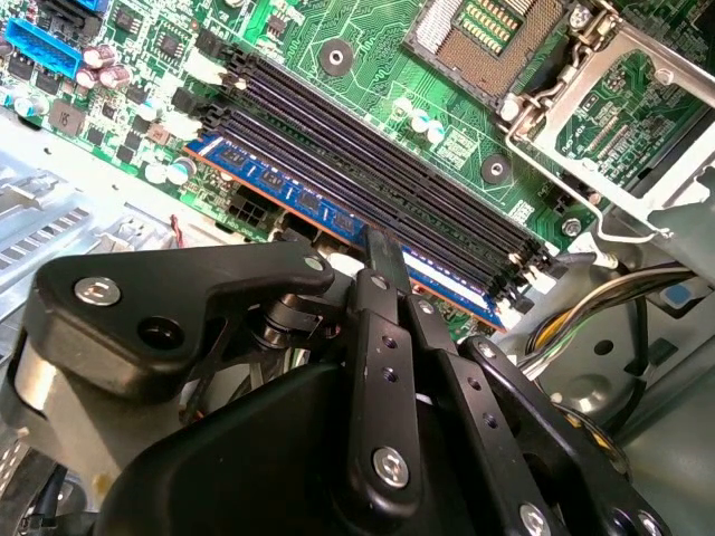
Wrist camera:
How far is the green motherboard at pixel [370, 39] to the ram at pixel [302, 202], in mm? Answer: Roughly 62 millimetres
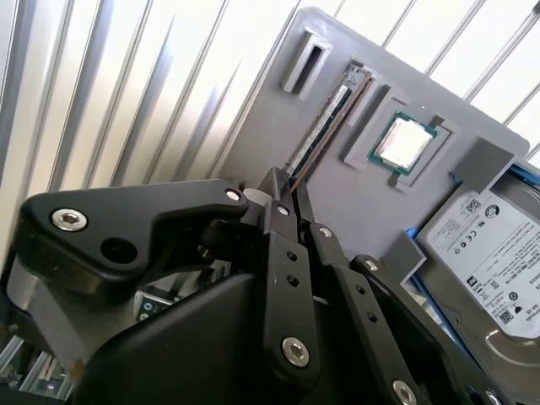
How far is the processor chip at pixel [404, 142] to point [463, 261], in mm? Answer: Roughly 93 millimetres
